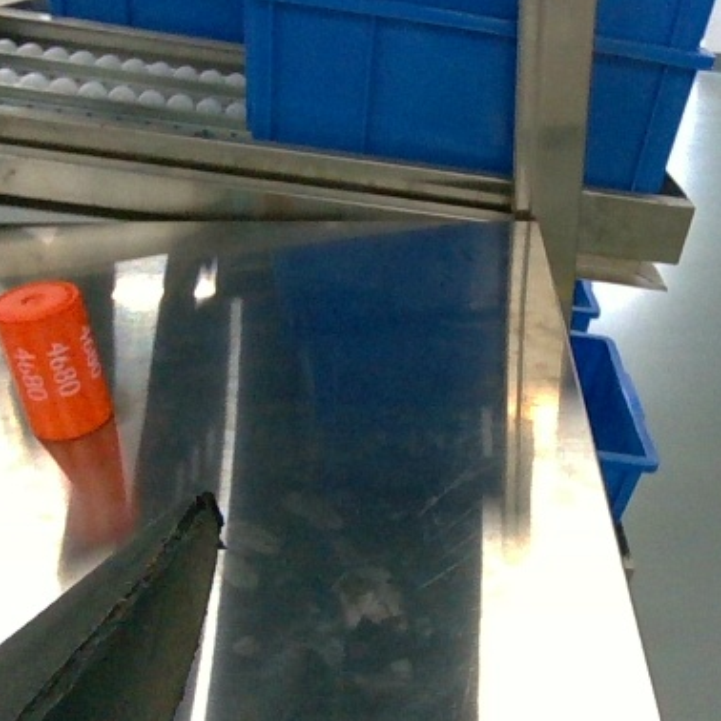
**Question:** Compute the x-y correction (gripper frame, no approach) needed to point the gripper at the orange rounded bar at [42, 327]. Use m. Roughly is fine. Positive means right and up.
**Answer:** (-0.24, -0.13)

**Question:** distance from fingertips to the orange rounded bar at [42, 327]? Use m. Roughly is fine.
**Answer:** 0.39

